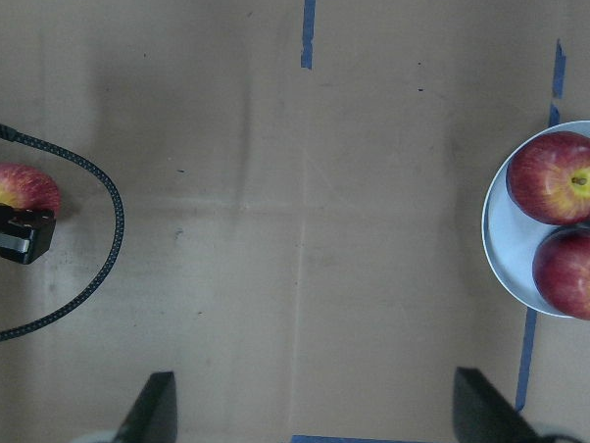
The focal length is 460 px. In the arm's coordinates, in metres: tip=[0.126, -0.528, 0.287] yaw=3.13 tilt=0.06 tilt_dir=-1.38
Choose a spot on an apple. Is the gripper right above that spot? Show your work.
Apple: pixel (547, 176)
Where the gripper would land: (297, 263)
Offset right in the image: about 0.200 m
Offset up in the image: about 0.078 m
Image right, in the arm's axes = (cos(yaw), sin(yaw)) = (cos(3.13), sin(3.13)) = (-1.000, 0.012)
Image up, in the arm's axes = (-sin(yaw), cos(yaw)) = (-0.012, -1.000)
Move = offset right * image right + offset up * image up = 0.200 * (-1.000, 0.012) + 0.078 * (-0.012, -1.000) = (-0.201, -0.076) m
Goal = tip + move = (0.126, -0.528) + (-0.201, -0.076) = (-0.075, -0.604) m
Length of the move = sqrt((-0.201)^2 + (-0.076)^2) = 0.215 m
Lined up (within 0.02 m)? 0.215 >= 0.02, so no
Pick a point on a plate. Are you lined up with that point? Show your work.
Plate: pixel (513, 235)
Where the gripper would land: (297, 263)
Offset right in the image: about 0.204 m
Offset up in the image: about 0.025 m
Image right, in the arm's axes = (cos(yaw), sin(yaw)) = (cos(3.13), sin(3.13)) = (-1.000, 0.012)
Image up, in the arm's axes = (-sin(yaw), cos(yaw)) = (-0.012, -1.000)
Move = offset right * image right + offset up * image up = 0.204 * (-1.000, 0.012) + 0.025 * (-0.012, -1.000) = (-0.204, -0.023) m
Goal = tip + move = (0.126, -0.528) + (-0.204, -0.023) = (-0.078, -0.551) m
Length of the move = sqrt((-0.204)^2 + (-0.023)^2) = 0.205 m
Lined up (within 0.02 m)? 0.205 >= 0.02, so no
